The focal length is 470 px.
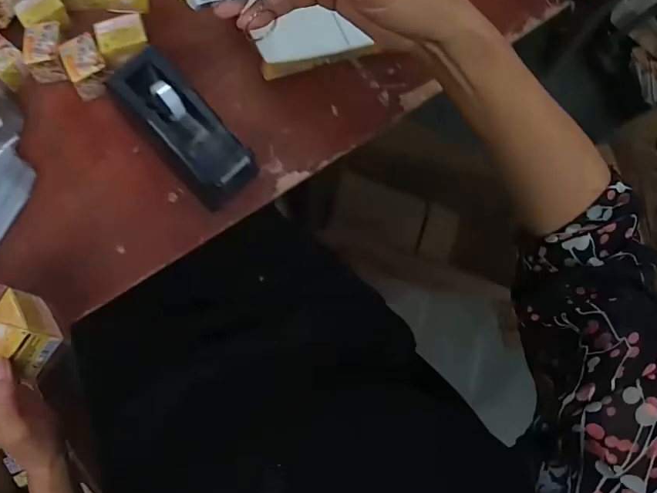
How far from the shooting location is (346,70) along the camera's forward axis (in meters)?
0.487

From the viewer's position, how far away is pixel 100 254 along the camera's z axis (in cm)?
40.6

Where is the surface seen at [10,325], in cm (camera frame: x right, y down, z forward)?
(-21.4, 5.9, 26.8)

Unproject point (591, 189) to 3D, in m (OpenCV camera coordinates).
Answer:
(0.188, -0.035, 0.292)

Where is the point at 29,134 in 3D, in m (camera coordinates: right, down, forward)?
(-0.296, -0.114, 0.397)

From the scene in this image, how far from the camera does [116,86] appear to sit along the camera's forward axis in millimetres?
362

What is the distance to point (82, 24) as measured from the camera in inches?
16.38

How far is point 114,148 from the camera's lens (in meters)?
0.413

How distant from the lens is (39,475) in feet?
0.943

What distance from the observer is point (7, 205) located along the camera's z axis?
0.367 m

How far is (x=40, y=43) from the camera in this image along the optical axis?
35.6cm

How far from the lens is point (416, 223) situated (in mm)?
1141
